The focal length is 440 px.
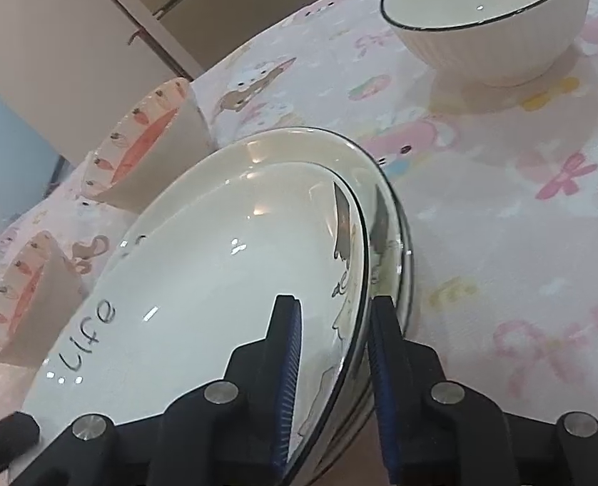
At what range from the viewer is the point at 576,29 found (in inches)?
6.25

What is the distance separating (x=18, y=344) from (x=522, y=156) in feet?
1.13

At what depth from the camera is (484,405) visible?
7.4 centimetres

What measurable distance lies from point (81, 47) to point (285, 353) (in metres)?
1.86

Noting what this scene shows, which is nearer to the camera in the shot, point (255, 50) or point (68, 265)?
point (68, 265)

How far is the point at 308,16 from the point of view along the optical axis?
0.41 m

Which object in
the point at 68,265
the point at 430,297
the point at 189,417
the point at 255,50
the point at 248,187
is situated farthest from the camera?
the point at 255,50

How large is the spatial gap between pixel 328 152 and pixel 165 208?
0.11m

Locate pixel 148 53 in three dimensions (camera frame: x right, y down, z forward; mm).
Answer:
(-617, -736, 1561)

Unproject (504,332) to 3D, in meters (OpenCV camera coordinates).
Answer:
(0.075, 0.035, 0.148)

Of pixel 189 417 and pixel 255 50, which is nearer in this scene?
pixel 189 417

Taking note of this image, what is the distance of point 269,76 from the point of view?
0.37 m

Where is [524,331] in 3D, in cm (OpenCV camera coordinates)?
(8.1, 3.4, 14.3)

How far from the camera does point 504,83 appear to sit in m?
0.20

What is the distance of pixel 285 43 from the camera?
0.40 meters

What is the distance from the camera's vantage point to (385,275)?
5.57 inches

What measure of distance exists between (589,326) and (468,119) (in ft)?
0.43

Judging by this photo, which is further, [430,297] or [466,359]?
[430,297]

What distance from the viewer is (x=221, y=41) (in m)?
1.20

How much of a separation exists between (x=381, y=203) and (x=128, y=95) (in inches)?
72.25

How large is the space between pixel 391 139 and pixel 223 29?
1.12 m

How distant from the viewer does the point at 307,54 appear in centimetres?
35.7

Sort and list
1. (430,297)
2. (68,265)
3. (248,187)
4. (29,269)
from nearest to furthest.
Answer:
(430,297)
(248,187)
(68,265)
(29,269)
